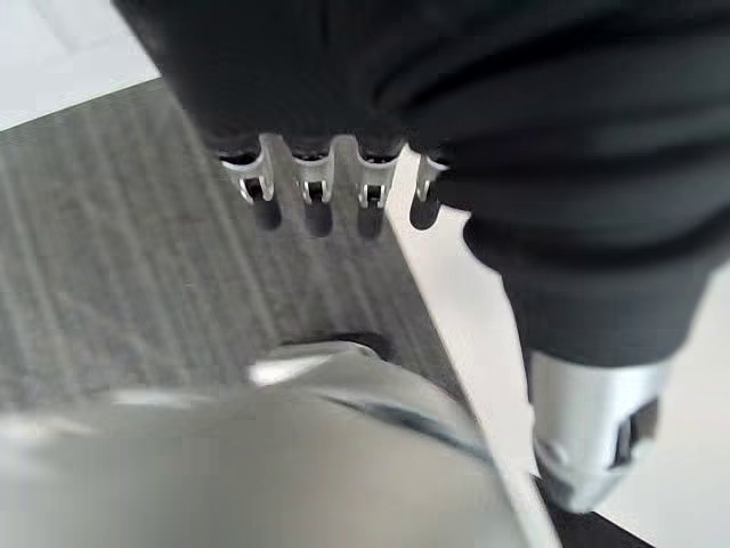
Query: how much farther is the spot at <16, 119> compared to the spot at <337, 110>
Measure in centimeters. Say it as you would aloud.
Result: Fifty-two centimetres
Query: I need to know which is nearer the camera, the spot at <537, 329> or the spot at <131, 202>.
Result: The spot at <537, 329>
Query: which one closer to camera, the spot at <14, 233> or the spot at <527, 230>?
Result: The spot at <527, 230>
